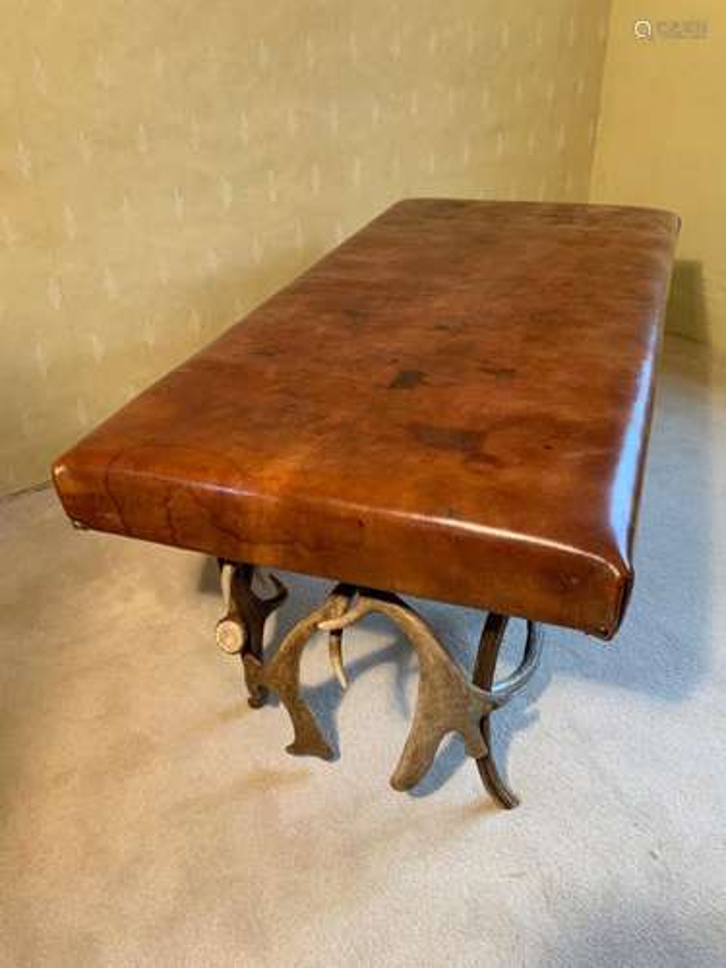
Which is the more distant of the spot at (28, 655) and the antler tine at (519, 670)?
the spot at (28, 655)
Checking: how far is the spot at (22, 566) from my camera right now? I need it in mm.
2381 mm
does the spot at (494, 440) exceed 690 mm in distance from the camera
yes
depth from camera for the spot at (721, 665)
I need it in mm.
2065 mm
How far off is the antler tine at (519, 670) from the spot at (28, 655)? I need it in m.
0.876 m
